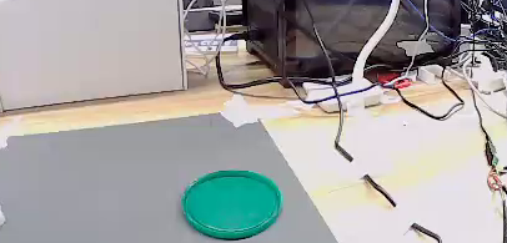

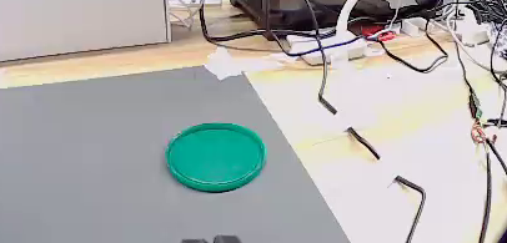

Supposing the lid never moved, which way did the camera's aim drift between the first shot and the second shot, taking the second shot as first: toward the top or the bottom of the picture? the top
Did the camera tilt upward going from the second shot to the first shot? yes
